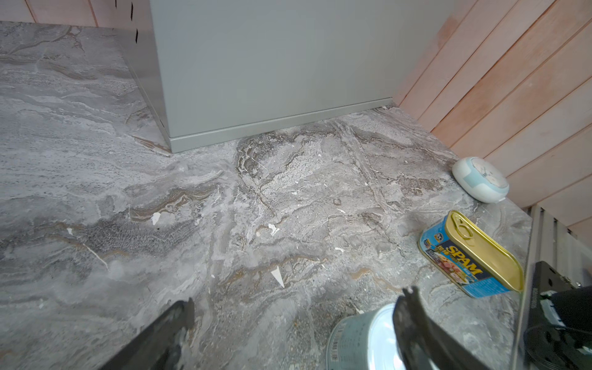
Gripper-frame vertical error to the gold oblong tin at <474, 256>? 86 mm down
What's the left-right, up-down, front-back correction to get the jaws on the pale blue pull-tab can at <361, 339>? 52 mm to the right, 66 mm down, 25 mm forward
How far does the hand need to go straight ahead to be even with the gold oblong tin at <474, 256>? about 122 mm
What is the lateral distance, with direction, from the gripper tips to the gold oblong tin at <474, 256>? 220 mm to the right
